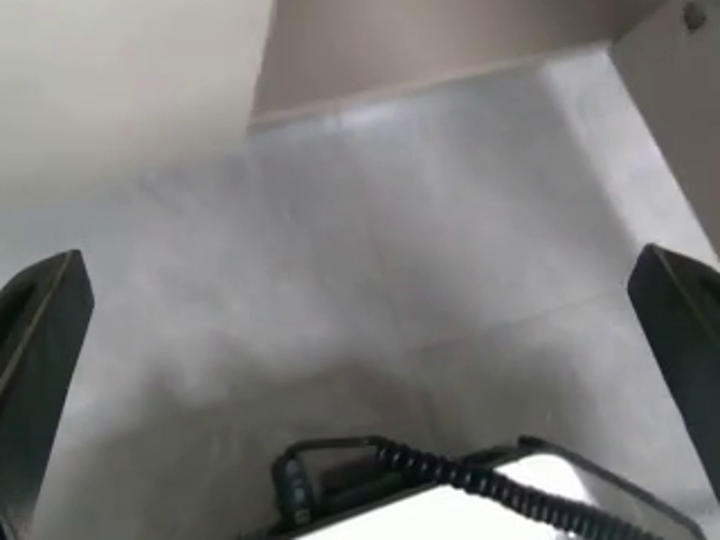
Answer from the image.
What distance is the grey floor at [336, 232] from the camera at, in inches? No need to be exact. Approx. 30in
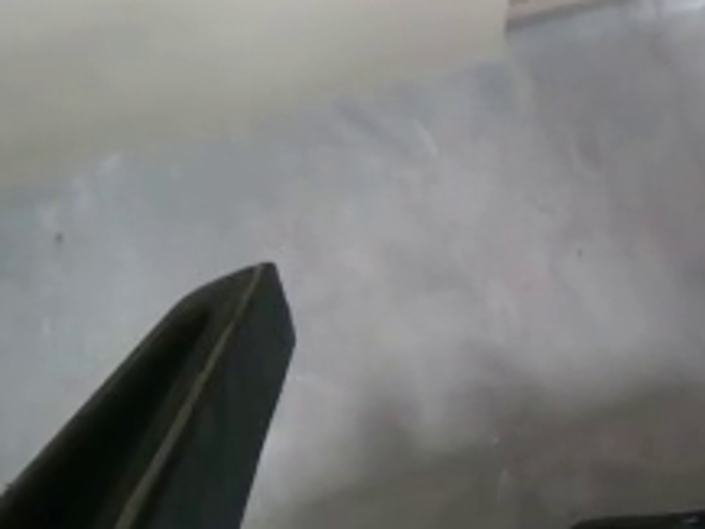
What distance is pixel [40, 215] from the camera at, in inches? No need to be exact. Approx. 28in
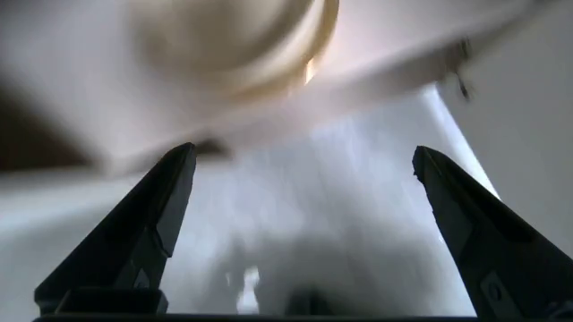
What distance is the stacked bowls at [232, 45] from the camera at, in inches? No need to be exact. Approx. 10in
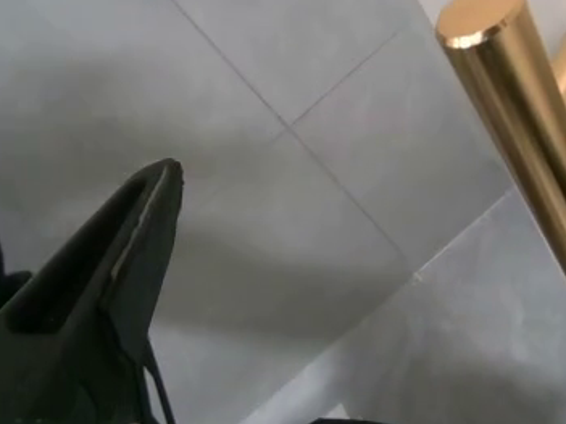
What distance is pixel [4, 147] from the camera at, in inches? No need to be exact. Approx. 23in
